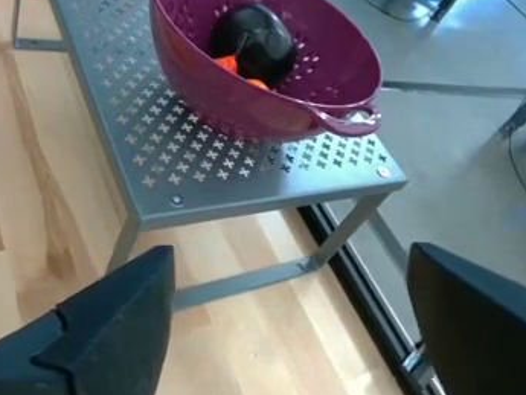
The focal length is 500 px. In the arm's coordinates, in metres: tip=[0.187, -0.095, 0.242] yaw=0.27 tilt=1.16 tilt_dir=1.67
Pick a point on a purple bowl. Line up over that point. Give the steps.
Purple bowl: at (206, 78)
Spot straight below the gripper: below the image
Gap right in the image ≈ -0.014 m
Gap up in the image ≈ 0.154 m
Image right, in the arm's axes = (cos(yaw), sin(yaw)) = (cos(0.27), sin(0.27)) = (0.964, 0.267)
Image up, in the arm's axes = (-sin(yaw), cos(yaw)) = (-0.267, 0.964)
Move = gap right * image right + gap up * image up = -0.014 * (0.964, 0.267) + 0.154 * (-0.267, 0.964) = (-0.055, 0.145) m
New position = tip + move = (0.187, -0.095) + (-0.055, 0.145) = (0.132, 0.050) m
Length of the move = sqrt((-0.055)^2 + 0.145^2) = 0.155 m
Lined up before the move (within 0.02 m)? 0.155 >= 0.02, so no
